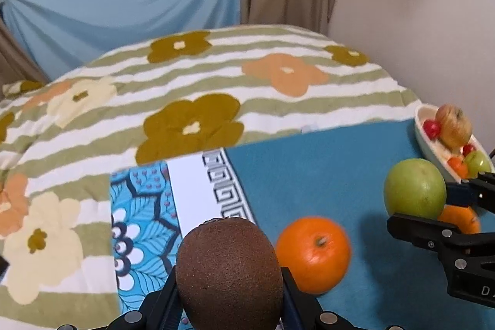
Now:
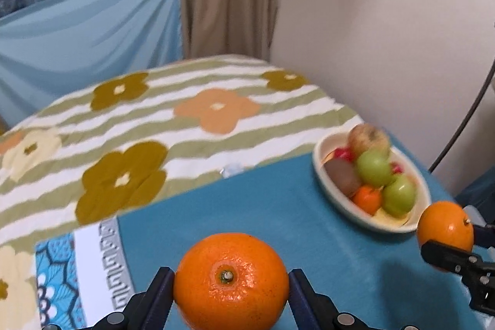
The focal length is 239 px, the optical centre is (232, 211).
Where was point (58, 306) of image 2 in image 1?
[145, 249]
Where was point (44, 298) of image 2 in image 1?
[122, 239]
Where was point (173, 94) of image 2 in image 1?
[239, 54]
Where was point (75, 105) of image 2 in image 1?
[130, 57]
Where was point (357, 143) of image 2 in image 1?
[446, 120]
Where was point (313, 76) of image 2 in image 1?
[374, 57]
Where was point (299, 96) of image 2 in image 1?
[364, 72]
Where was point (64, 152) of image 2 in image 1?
[121, 100]
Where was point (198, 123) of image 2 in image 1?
[269, 82]
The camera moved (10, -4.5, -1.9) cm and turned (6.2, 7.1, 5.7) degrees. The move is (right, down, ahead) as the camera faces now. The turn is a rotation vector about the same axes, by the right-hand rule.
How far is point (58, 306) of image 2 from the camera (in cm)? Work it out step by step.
In image 1: (145, 249)
Lens distortion: too large to triangulate
Depth ≈ 19.5 cm
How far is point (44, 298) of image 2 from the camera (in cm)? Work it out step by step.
In image 1: (122, 239)
Lens distortion: too large to triangulate
Depth ≈ 19.8 cm
